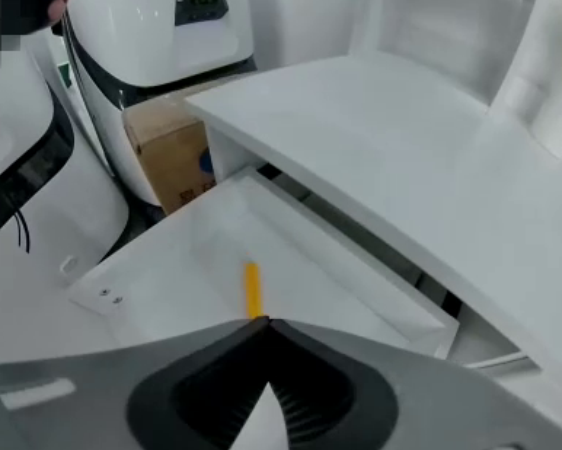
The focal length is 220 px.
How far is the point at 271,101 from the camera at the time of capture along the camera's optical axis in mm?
207

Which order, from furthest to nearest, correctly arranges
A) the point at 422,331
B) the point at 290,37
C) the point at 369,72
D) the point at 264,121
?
the point at 290,37, the point at 369,72, the point at 422,331, the point at 264,121

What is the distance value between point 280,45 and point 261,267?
831 millimetres

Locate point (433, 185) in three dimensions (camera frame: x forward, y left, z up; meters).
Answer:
(0.145, -0.113, 0.028)

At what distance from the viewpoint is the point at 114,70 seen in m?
0.377

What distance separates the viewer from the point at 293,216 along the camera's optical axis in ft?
0.954

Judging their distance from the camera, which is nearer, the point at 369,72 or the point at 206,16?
the point at 369,72

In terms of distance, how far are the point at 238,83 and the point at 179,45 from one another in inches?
15.21

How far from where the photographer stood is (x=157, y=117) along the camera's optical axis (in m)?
0.327

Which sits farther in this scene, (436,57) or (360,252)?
(436,57)

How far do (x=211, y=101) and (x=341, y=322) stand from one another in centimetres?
31.3

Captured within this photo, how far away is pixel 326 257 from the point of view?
292 mm

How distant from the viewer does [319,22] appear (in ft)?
1.785

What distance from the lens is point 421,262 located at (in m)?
0.122

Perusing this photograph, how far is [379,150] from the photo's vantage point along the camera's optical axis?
16.5cm

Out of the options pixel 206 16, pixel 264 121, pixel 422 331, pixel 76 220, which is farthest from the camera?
pixel 76 220

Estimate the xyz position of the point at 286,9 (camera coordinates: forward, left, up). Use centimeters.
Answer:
(57.3, -2.8, 74.7)

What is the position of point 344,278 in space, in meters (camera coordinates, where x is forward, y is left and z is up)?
(0.295, -0.087, -0.074)

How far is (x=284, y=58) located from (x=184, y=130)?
0.648m

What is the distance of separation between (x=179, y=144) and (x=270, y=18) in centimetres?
71.7

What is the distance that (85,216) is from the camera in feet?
1.681

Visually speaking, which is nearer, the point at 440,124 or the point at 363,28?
the point at 440,124

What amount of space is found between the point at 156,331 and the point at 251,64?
2.567ft
